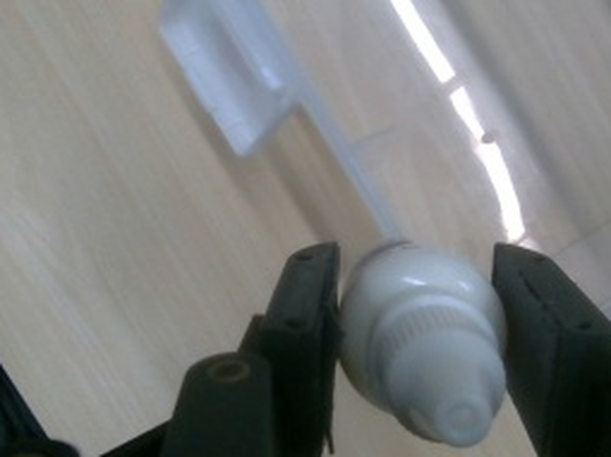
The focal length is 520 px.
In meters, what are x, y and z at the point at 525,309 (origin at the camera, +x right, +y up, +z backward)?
(0.036, -0.013, -0.082)

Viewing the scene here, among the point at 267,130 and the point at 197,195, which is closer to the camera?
the point at 267,130

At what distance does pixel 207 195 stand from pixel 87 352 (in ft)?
0.354

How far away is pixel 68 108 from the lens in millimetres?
292

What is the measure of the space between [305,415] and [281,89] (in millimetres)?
130

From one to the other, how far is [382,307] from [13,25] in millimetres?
291

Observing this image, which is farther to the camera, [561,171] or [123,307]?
[123,307]

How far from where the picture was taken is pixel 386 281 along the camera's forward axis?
8.8 centimetres

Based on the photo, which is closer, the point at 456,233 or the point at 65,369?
the point at 456,233

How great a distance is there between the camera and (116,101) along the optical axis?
28.9cm

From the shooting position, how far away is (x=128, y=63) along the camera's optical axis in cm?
28.8

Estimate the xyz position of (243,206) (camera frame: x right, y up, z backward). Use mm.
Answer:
(-32, 11, -283)

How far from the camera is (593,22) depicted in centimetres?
26.2

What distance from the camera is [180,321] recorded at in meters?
0.288

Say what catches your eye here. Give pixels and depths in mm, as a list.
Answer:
- small white bottle (422, 348): 74 mm

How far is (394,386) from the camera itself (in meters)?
0.075

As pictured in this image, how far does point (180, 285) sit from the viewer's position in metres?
0.287

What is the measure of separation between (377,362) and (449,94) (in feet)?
0.726
